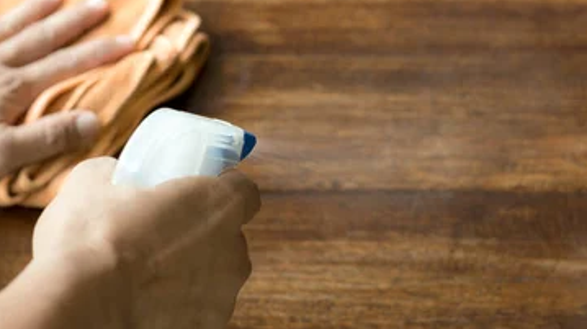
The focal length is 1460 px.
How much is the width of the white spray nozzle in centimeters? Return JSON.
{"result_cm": 3.4}
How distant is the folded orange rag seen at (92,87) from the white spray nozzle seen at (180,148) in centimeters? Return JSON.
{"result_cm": 27.2}
